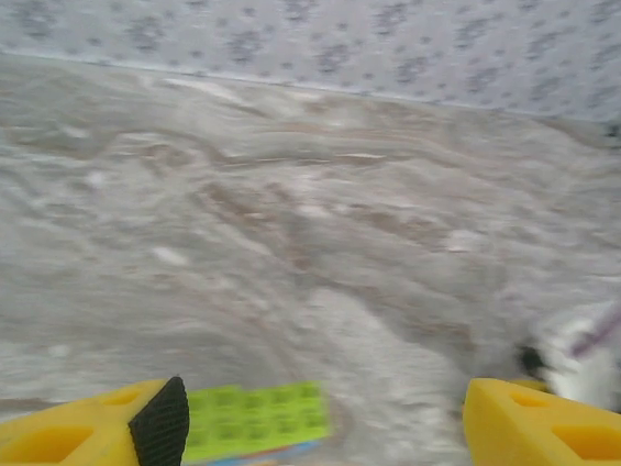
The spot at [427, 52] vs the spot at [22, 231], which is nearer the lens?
the spot at [22, 231]
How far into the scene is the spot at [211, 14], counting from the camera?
approximately 50.3 centimeters
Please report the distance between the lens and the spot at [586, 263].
approximately 51.5 centimeters
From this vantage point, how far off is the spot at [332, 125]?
approximately 54.9 centimeters
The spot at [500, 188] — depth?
approximately 55.7 centimeters
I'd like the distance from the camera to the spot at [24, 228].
approximately 37.8 centimeters
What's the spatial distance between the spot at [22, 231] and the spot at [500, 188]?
approximately 53.3 centimeters
